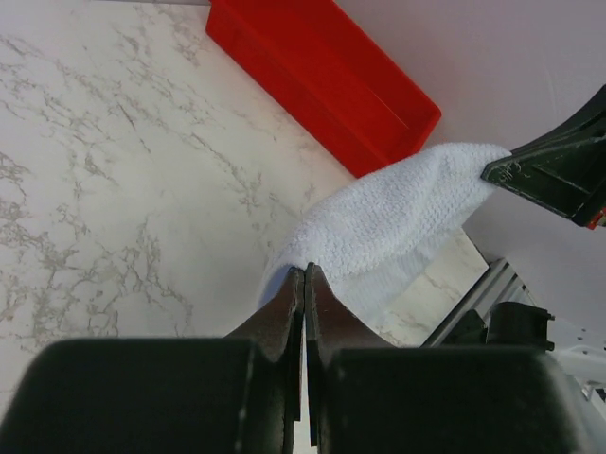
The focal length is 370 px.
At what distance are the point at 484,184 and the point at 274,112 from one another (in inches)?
17.22

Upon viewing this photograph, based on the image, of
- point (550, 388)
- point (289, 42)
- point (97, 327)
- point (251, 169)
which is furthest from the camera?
point (289, 42)

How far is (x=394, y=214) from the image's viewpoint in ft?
0.637

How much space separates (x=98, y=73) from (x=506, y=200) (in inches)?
29.98

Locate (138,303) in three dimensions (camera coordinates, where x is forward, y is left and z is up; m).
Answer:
(0.395, 0.181, -0.080)

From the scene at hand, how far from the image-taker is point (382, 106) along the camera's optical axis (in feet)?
2.697

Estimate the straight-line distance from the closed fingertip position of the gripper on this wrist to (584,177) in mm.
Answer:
257

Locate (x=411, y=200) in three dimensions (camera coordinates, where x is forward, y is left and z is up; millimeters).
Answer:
(207, -57, 16)

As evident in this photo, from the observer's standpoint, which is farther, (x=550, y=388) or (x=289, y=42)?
(x=289, y=42)

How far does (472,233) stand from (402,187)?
0.701 metres

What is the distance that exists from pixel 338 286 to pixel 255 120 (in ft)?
1.625

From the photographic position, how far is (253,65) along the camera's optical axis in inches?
24.55

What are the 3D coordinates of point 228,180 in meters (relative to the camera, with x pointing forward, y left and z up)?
(0.526, 0.113, 0.069)

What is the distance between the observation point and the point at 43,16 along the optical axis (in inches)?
19.30

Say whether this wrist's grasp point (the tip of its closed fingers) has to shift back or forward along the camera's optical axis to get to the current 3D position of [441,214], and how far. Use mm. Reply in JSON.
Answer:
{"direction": "forward", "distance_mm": 76}

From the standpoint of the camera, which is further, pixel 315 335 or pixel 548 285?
pixel 548 285

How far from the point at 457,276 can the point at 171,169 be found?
53.1 cm

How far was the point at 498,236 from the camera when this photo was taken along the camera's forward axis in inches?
31.61

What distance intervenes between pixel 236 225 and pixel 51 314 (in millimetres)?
227

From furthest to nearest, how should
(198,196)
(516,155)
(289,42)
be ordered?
(289,42)
(198,196)
(516,155)

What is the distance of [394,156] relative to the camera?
2.361 feet

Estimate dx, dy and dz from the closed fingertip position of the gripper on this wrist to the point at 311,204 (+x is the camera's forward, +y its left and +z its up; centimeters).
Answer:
(43.5, -0.6, 5.6)

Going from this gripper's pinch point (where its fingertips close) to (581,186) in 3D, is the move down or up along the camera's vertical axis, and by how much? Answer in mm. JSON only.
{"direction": "up", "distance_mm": 51}

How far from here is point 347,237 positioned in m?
0.169

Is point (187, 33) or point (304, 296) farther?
point (187, 33)

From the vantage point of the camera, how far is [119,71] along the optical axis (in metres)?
0.513

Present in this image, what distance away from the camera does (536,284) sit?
0.786m
